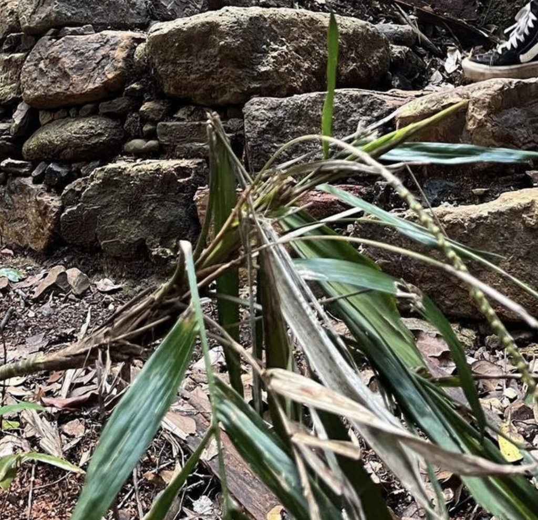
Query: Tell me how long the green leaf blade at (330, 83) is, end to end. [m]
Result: Probably 0.18 metres.
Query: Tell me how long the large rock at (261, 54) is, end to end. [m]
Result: Probably 0.58 metres.
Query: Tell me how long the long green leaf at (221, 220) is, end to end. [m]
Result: Probably 0.33 metres.
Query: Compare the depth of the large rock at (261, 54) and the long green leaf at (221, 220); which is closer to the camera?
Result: Pretty sure it's the long green leaf.
